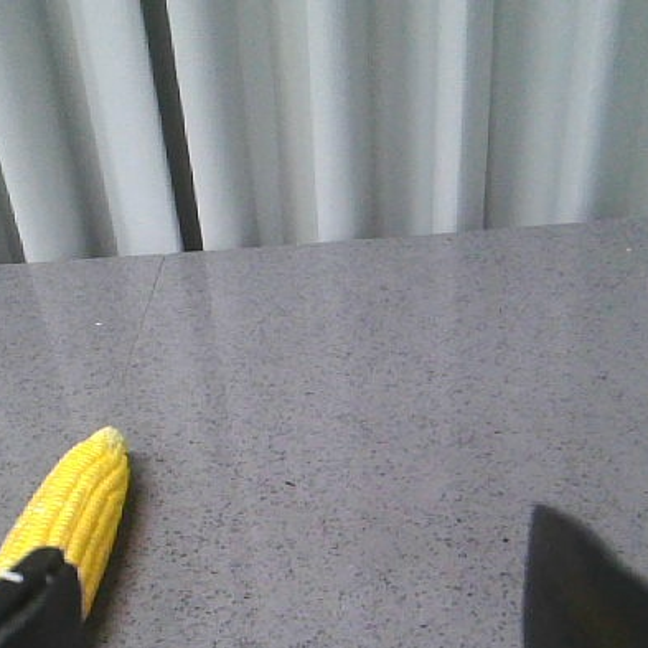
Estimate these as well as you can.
Q1. In the camera image, if the gripper moves a little to the left, is it moving away from or toward the corn near x=71, y=515? Format: JSON
A1. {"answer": "toward"}

Q2. From the viewpoint of someone looking back toward the camera, is the corn near x=71, y=515 on their left or right? Format: JSON
A2. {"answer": "right"}

